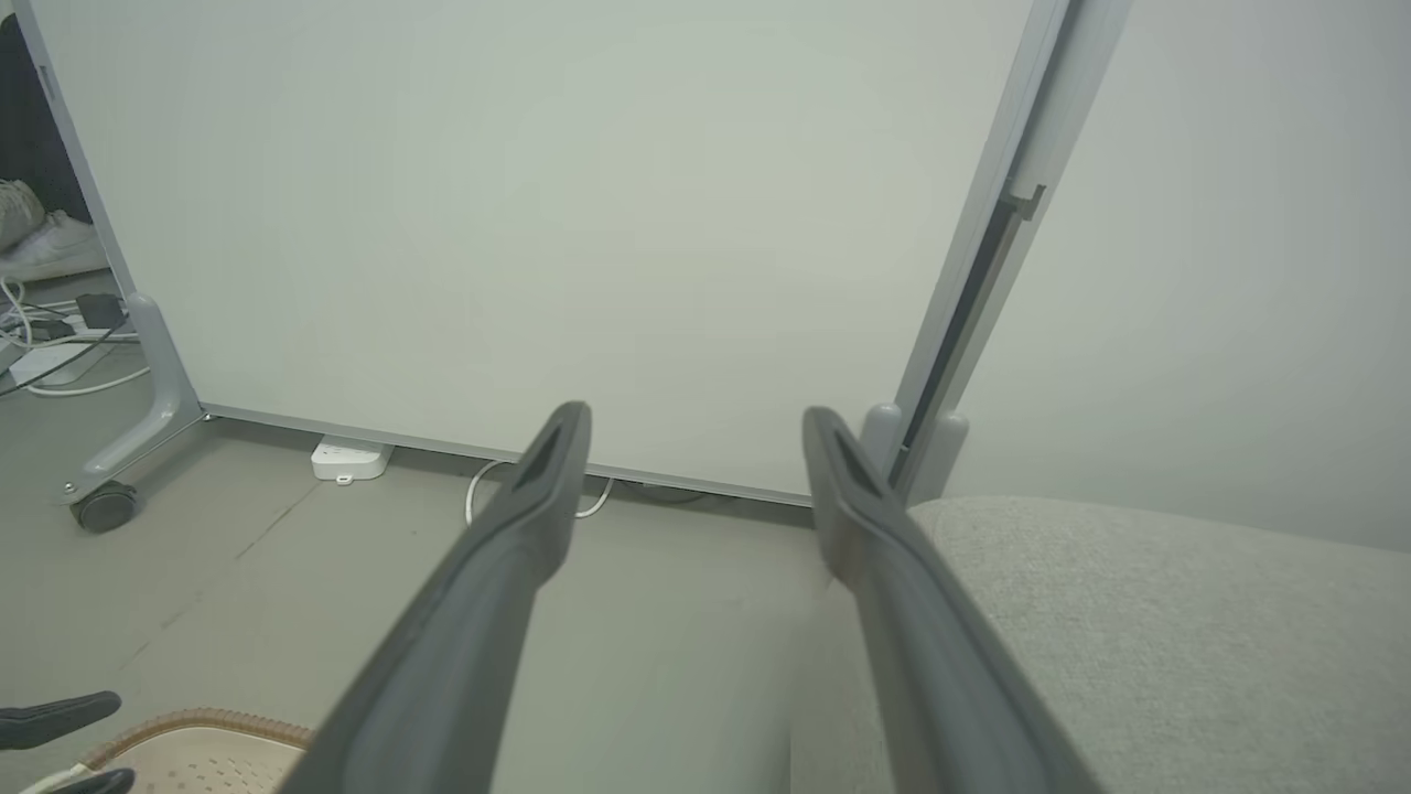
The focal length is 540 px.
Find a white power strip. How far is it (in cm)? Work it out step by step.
Pixel: (351, 458)
Endpoints: (311, 456), (385, 468)
Apparent span = √((385 - 311)² + (468 - 456)²) = 75 px
Actual span ≈ 10.1 cm
Distance = focal length · actual span / apparent span = 540 · 10.1 / 75 = 72.7 cm
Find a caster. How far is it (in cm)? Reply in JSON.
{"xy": [105, 506], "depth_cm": 62.9}
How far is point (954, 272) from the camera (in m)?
0.550
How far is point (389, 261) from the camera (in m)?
0.603
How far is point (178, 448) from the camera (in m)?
0.772
